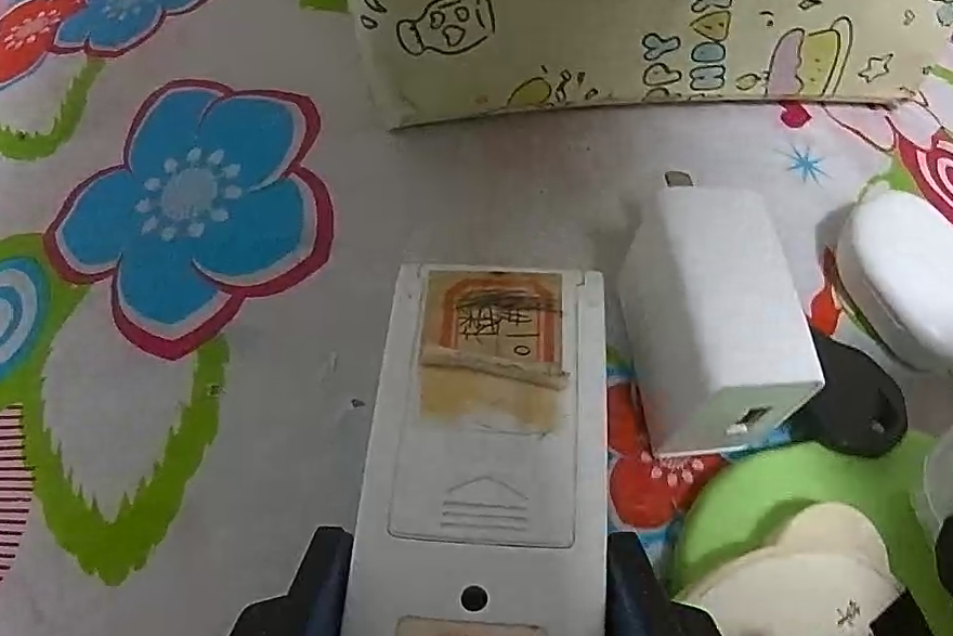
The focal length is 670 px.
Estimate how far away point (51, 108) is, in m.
0.184
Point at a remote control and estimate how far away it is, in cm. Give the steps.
Location: (480, 537)
Endpoints: (351, 572), (604, 586)
Span in pixels = √((604 − 351)² + (586 − 572)²) = 253 px
True span ≈ 4.2 cm
Depth = focal length × true span ÷ span in pixels = 670 × 4.2 ÷ 253 = 11.1 cm
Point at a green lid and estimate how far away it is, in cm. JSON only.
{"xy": [788, 494], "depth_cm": 13.0}
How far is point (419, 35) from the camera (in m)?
0.151
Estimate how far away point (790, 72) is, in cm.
17.8
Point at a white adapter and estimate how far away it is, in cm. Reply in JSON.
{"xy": [718, 321], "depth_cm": 11.6}
